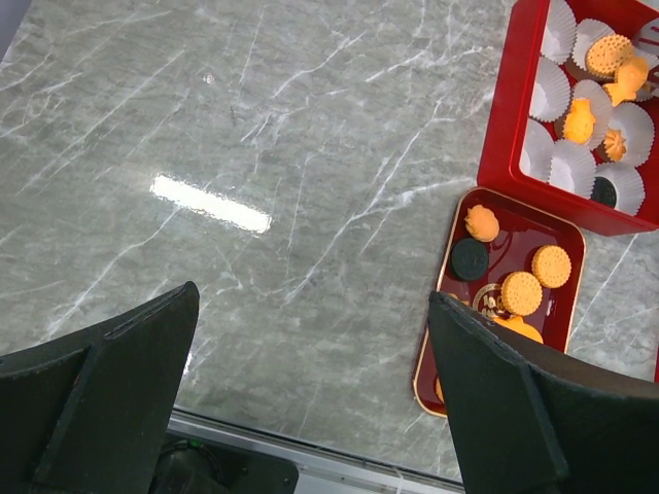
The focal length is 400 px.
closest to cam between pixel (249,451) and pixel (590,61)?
pixel (249,451)
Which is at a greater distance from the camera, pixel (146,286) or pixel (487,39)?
pixel (487,39)
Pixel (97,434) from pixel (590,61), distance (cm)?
59.6
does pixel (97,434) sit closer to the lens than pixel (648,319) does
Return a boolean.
true
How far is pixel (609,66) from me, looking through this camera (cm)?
47.5
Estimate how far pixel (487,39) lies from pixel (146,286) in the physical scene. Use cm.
46.1
